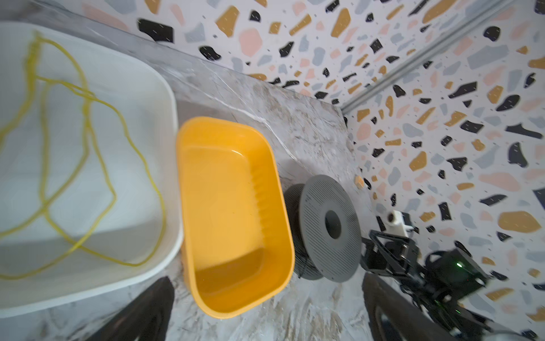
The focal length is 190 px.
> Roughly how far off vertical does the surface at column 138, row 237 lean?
87°
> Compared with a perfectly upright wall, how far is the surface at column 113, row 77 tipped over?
6°
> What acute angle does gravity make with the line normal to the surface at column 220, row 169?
2°
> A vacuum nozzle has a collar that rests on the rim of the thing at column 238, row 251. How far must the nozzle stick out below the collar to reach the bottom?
64 millimetres
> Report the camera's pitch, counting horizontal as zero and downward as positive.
45°
